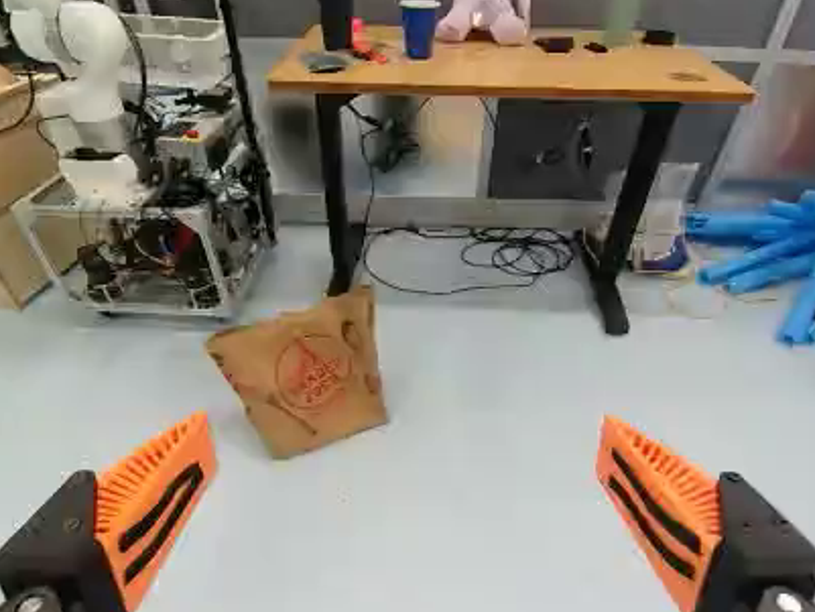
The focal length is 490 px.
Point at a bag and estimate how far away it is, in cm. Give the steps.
Pixel: (301, 371)
Edge pixels: (242, 398), (375, 355)
Size in the image = sqrt((375 - 242)^2 + (398 - 355)^2) = 140 px
Physical size ≈ 30.3 cm
Depth = focal length * physical size / size in the image = 490 * 30.3 / 140 = 106.0 cm
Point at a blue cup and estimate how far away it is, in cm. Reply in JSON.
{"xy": [419, 13], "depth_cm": 108.9}
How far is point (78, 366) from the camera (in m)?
1.30
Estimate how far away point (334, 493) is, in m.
1.07
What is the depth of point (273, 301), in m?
1.53
